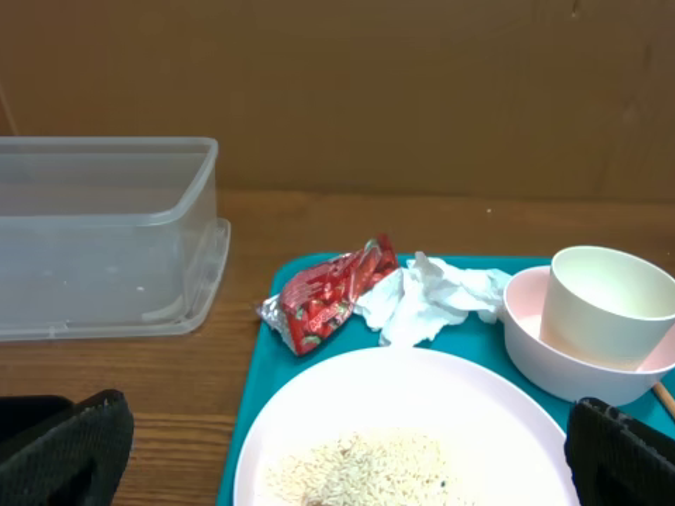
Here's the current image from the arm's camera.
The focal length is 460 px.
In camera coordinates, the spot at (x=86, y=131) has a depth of 58.8 centimetres.
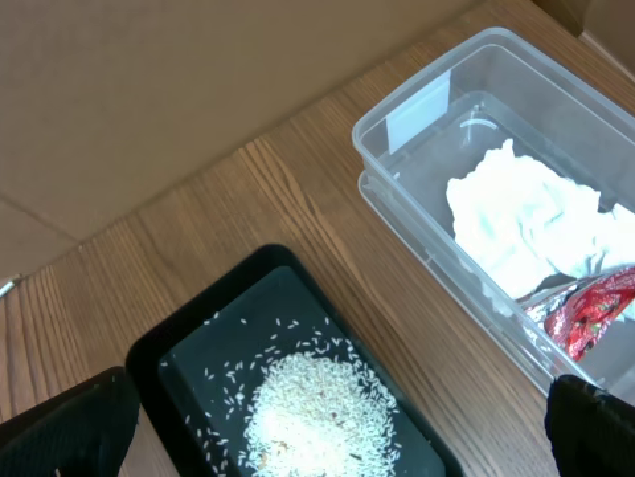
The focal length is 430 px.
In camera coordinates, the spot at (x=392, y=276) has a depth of 42.7 centimetres.
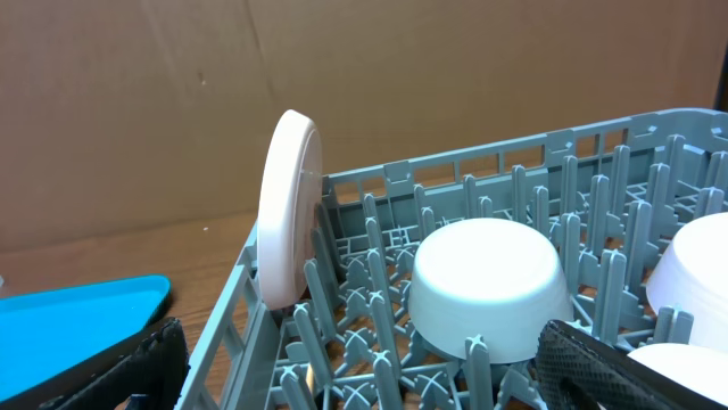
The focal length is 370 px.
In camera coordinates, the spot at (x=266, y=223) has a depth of 25.2 centimetres.
